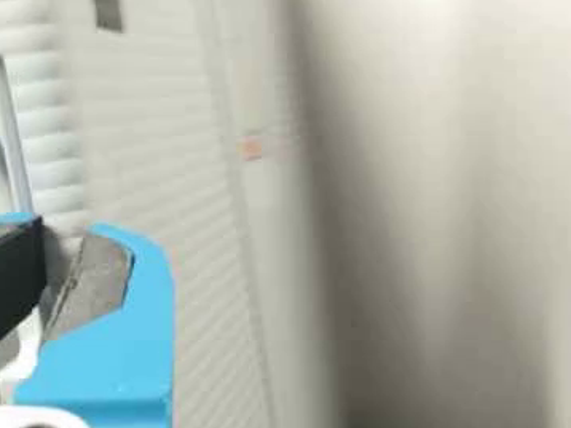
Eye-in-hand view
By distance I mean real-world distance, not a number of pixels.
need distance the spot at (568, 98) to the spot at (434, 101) Estimated: 6.7cm.
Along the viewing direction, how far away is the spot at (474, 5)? It's about 38.2cm away.
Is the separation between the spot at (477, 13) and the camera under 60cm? Yes.
